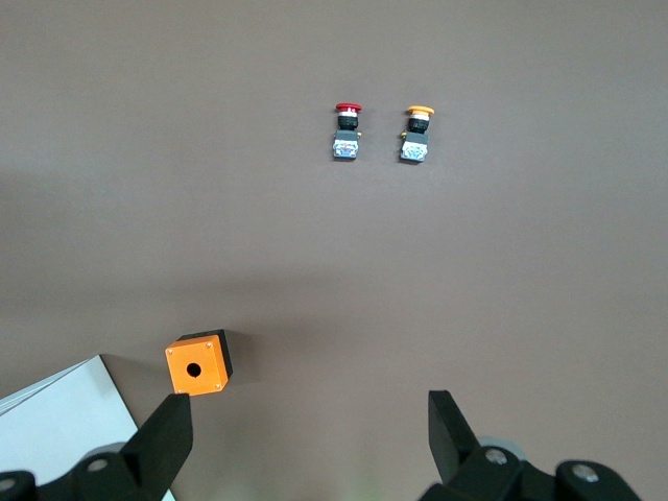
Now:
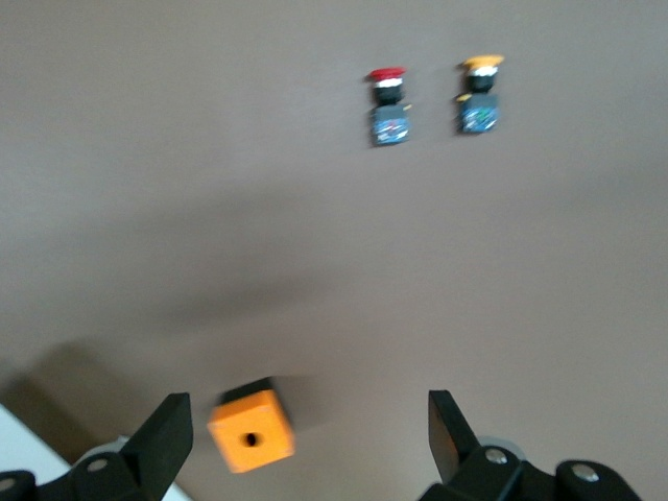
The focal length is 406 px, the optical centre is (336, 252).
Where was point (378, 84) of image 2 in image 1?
[341, 113]
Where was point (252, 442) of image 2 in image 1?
[194, 372]
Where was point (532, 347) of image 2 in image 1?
[444, 348]
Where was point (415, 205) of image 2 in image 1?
[359, 210]
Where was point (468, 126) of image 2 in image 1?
[405, 156]
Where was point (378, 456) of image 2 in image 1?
[300, 423]
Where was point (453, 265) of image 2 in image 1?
[383, 264]
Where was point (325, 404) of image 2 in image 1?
[263, 363]
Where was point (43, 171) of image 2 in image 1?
[92, 137]
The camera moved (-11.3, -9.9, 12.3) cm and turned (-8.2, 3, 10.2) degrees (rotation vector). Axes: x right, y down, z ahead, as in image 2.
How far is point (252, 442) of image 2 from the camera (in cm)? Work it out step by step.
Match in image 1: (194, 372)
Lens distortion: small
Without the rotation = (194, 372) rotated by (8.2, -3, -10.2) degrees = (194, 337)
Parallax in y = 337 - 442 = -105 px
Pixels from centre = 337 - 252 = 85 px
Depth = (focal length · move down - pixels from centre · move ahead) / parallax = (406 · (-9.9) - 85 · 12.3) / (-105) = (-4019.4 - 1045.5) / (-105) = -5064.9 / (-105) = 48.2 cm
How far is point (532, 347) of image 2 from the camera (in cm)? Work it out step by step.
Match in image 1: (444, 348)
Lens distortion: small
Without the rotation = (444, 348) rotated by (8.2, -3, -10.2) degrees = (429, 270)
Parallax in x = 429 - 532 = -103 px
Pixels from centre = 429 - 336 = 93 px
Depth = (focal length · move right - pixels from centre · move ahead) / parallax = (406 · (-11.3) - 93 · 12.3) / (-103) = (-4587.8 - 1143.9) / (-103) = -5731.7 / (-103) = 55.6 cm
